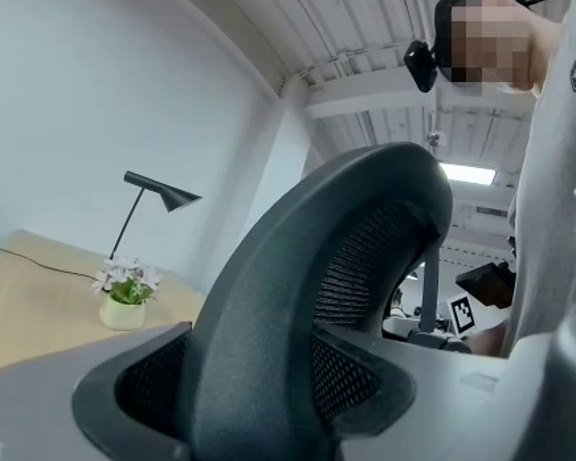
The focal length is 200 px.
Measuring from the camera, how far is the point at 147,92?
34.80 inches

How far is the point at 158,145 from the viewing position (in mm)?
1026

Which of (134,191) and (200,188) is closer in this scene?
(134,191)

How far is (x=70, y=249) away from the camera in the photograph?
2.077ft

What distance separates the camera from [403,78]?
1388 millimetres

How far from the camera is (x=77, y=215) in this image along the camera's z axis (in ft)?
2.30

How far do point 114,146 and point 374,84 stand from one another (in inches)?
80.42

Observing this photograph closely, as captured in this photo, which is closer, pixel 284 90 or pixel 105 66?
pixel 105 66

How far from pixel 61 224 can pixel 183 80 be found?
47.55 inches

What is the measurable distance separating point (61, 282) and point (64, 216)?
0.58m

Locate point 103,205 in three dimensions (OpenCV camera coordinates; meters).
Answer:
(-1.020, -0.145, 0.822)

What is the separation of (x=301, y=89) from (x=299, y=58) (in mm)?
302

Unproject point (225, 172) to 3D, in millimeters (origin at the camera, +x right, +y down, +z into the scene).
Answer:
(-487, -469, 1512)

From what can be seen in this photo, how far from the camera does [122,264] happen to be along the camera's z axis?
392 millimetres

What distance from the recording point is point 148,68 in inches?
33.12

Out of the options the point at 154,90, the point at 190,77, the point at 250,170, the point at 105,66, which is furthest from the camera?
the point at 250,170

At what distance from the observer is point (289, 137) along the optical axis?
1.76 meters

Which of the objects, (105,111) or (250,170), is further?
(250,170)

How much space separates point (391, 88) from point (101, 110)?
2.07 meters

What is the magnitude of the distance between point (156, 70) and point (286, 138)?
3.824ft

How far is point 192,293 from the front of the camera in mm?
967

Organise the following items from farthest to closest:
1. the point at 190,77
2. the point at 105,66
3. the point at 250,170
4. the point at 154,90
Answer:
1. the point at 250,170
2. the point at 190,77
3. the point at 154,90
4. the point at 105,66

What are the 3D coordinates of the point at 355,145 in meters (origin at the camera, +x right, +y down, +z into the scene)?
(0.988, -1.198, 2.748)
